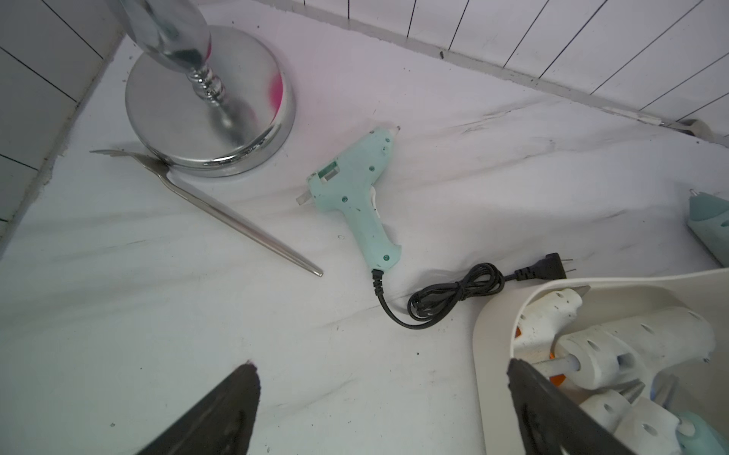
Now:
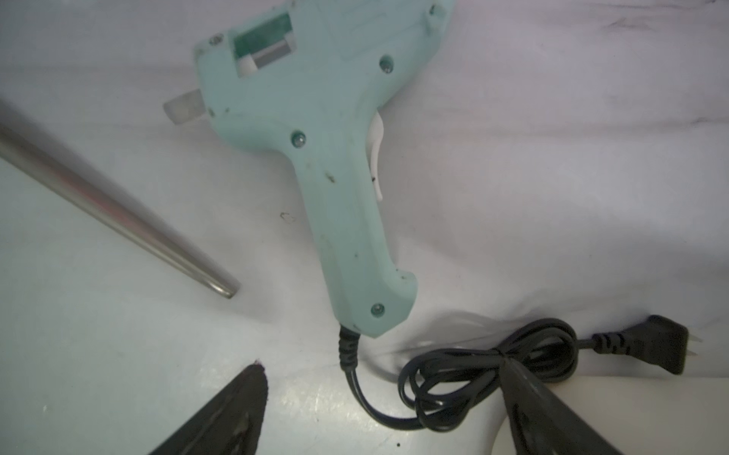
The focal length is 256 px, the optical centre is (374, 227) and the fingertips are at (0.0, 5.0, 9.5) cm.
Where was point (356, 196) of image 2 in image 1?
[369, 214]
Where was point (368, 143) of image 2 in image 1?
[370, 195]
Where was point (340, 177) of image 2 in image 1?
[362, 209]
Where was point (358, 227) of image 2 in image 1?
[371, 224]
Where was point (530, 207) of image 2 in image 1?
[453, 211]
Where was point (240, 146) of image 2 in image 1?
[322, 210]
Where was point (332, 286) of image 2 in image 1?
[365, 250]
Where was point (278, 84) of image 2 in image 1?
[335, 183]
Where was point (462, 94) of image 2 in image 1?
[406, 172]
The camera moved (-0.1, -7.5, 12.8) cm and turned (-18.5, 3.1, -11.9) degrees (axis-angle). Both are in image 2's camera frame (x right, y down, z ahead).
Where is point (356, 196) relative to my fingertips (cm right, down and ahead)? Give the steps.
Same point in image 1: (369, 214)
Lens distortion: small
Without the rotation = (369, 214) rotated by (18.5, -3.1, 11.9) degrees = (366, 125)
Shift in y = 125 - 196 = -71 px
Pixels from centre = 125 - 227 = -102 px
Depth = (focal length * move down - pixels from centre * move ahead) / shift = (256 * (-7.5) - (-102) * 12.8) / (-71) = (-1920 - (-1305.6)) / (-71) = -614.4 / (-71) = 8.7 cm
Right of the camera = (x - centre x) * depth / focal length = (356 - 374) * 8.7 / 256 = -0.6 cm
Down from the camera = (y - centre y) * depth / focal length = (196 - 227) * 8.7 / 256 = -1.1 cm
Offset = (right, down, depth) - fingertips = (-0.6, -1.1, 8.7) - (0.0, 5.0, 9.5) = (-0.6, -6.1, -0.8) cm
Between the fingers? no
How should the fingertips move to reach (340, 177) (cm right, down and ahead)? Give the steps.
Same point in image 1: (362, 209)
Lens distortion: small
Without the rotation = (362, 209) rotated by (18.5, -3.1, 11.9) degrees = (360, 117)
Shift in y = 117 - 177 = -60 px
Pixels from centre = 117 - 227 = -110 px
Depth = (focal length * move down - pixels from centre * move ahead) / shift = (256 * (-7.5) - (-110) * 12.8) / (-60) = (-1920 - (-1408)) / (-60) = -512 / (-60) = 8.5 cm
Right of the camera = (x - centre x) * depth / focal length = (340 - 374) * 8.5 / 256 = -1.1 cm
Down from the camera = (y - centre y) * depth / focal length = (177 - 227) * 8.5 / 256 = -1.7 cm
Offset = (right, down, depth) - fingertips = (-1.1, -1.7, 8.5) - (0.0, 5.0, 9.5) = (-1.1, -6.7, -1.0) cm
Between the fingers? no
